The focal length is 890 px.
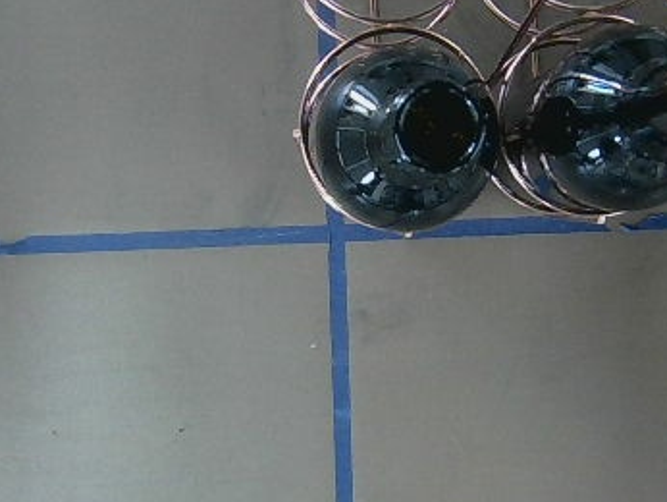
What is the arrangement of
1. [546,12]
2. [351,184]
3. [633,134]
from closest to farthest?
[633,134] < [351,184] < [546,12]

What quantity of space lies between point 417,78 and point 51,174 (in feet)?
0.85

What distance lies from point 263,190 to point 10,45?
15.8 cm

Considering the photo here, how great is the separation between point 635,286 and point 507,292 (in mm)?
73

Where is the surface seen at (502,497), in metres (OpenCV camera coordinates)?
(0.098, 0.143, 0.509)

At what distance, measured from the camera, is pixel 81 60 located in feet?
1.64

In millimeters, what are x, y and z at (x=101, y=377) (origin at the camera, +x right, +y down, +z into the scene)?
(-132, 72, 509)

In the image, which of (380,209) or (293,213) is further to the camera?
(293,213)

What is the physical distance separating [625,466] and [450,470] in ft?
0.34

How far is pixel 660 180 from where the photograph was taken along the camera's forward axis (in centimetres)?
31.3

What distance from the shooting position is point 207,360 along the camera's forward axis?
19.98 inches

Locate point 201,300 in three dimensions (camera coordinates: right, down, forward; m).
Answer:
(-0.074, 0.028, 0.506)

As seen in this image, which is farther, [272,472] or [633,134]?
[272,472]

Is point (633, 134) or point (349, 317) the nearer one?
point (633, 134)

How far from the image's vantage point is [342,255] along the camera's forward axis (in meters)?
0.50

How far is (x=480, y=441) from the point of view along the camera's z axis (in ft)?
1.67

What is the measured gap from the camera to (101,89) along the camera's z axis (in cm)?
50.0

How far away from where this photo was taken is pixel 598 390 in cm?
50.5

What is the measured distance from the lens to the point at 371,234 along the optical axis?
0.50m

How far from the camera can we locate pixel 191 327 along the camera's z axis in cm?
50.7

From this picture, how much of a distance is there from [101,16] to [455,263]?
0.24m

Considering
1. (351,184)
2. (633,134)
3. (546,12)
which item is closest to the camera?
(633,134)

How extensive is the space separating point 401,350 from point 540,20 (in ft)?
0.65
